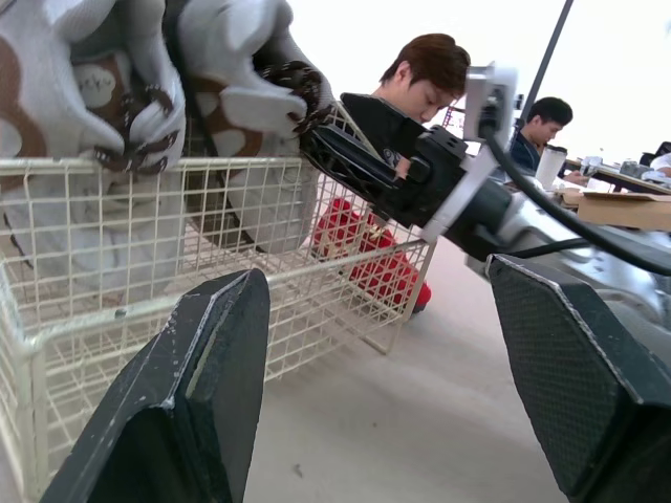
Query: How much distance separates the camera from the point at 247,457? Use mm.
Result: 73 millimetres
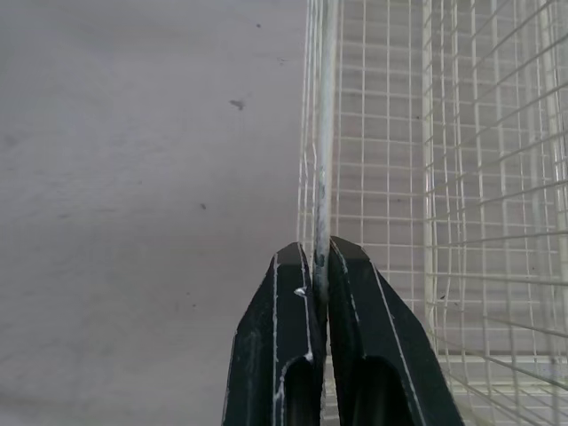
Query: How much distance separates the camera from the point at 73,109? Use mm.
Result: 204 millimetres
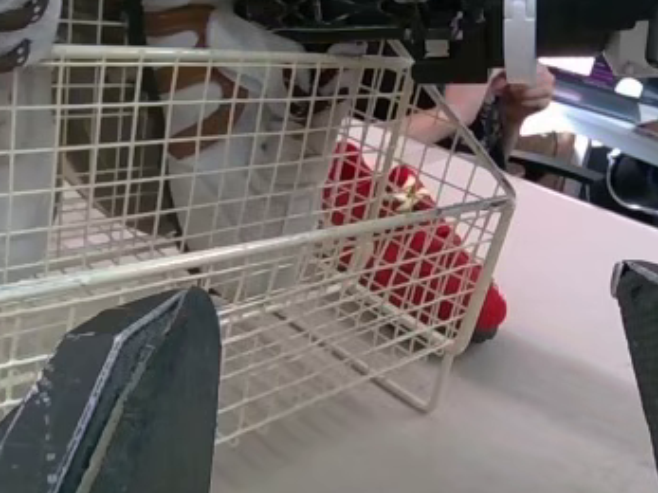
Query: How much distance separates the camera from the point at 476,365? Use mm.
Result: 419 millimetres
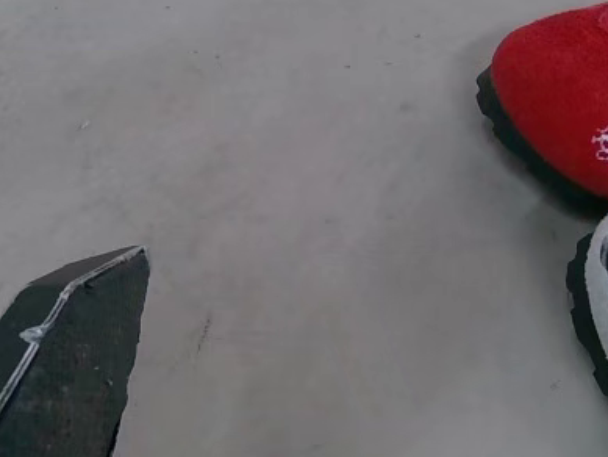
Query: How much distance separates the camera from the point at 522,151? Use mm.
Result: 193 millimetres
